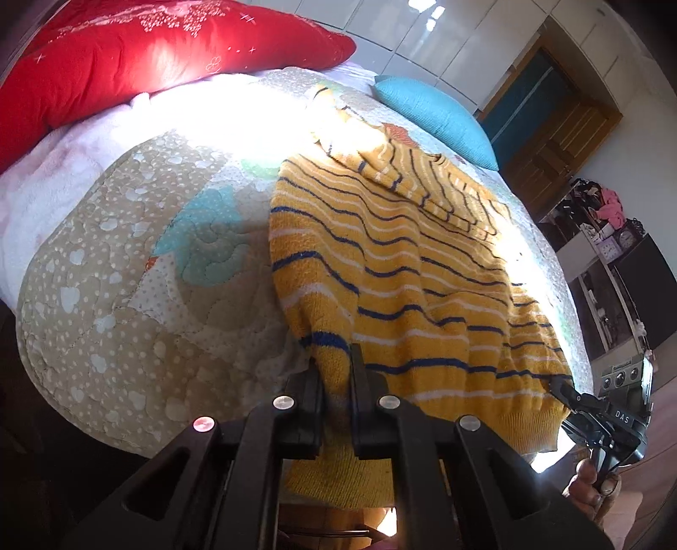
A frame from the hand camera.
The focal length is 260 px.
Say the depth of the surface at (495,131). In cm, please. A rough figure will do. Tell me briefly. -> Its depth is about 236 centimeters.
Which one's further back, the surface at (509,319) or the surface at (380,431)? Tell me briefly. -> The surface at (509,319), by depth.
Give me the range from the camera to the surface at (433,270). In cm, please. A rough figure will do. Tell me briefly. -> 23 centimeters.
How far is the surface at (262,83) beyond the surface at (291,371) as seen from the camera? In cm, please. A rough figure will do. Tell me briefly. -> The gap is 22 centimeters.
Estimate the camera's range to the surface at (240,392). In cm, please. A rough figure will do. Tell me briefly. -> It's about 12 centimeters away.
Taking depth into account, what's the distance between the surface at (433,270) and the surface at (262,83)? In cm, please. A rough figure will do. Tell me briefly. -> 43 centimeters
